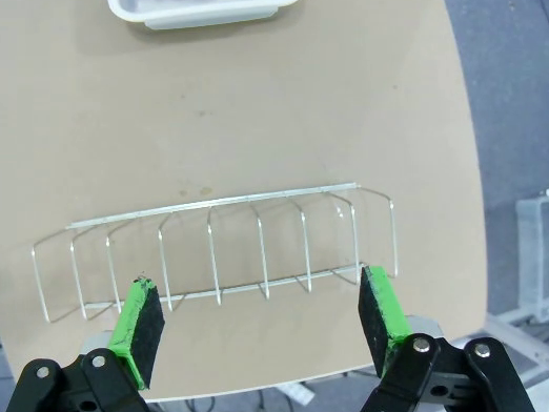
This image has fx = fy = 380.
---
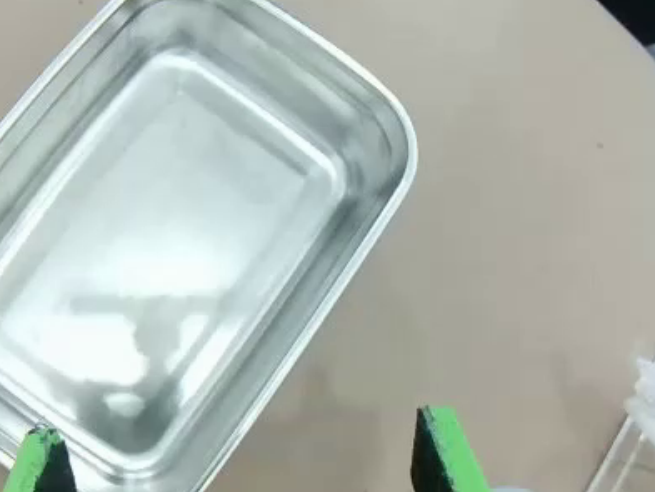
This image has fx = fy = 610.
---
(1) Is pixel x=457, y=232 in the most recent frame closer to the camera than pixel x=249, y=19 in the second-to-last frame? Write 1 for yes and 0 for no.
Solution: 1
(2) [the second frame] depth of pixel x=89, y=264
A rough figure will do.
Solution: About 9 in.
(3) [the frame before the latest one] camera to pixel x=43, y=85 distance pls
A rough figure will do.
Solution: About 14 in.
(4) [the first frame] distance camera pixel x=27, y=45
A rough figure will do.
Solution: About 14 in.
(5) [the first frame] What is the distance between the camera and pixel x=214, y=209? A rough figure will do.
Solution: About 15 in.
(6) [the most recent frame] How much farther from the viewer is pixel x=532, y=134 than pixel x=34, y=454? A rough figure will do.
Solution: About 8 in.
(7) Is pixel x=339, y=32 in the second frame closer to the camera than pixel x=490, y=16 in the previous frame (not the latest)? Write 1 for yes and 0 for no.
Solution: 1
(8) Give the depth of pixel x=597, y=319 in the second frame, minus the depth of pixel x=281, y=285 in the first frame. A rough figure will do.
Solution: -4 in.
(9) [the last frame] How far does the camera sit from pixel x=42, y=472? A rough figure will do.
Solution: About 4 in.
